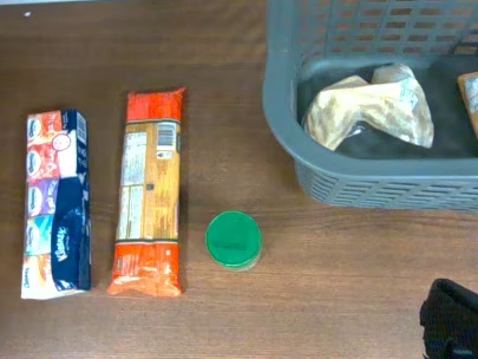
Suppose the packet at (x=145, y=265) and the green-lidded jar swapped positions. From the camera's view, which side of the packet at (x=145, y=265) would the green-lidded jar sit on, left or right?
left

Taking x as the pixel column, increasing rightward, which object would argmin over x return: the green-lidded jar or the packet at (x=145, y=265)?
the packet

